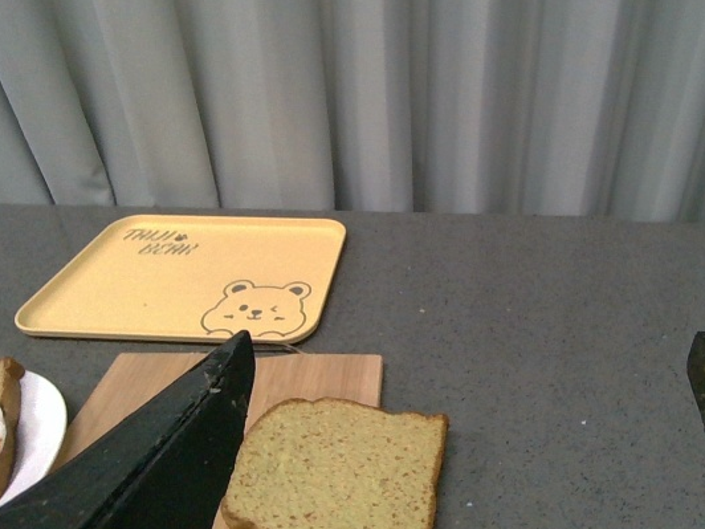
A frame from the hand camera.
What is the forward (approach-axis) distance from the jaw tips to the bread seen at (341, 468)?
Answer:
159 mm
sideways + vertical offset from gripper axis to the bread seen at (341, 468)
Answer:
left 62 mm; down 263 mm
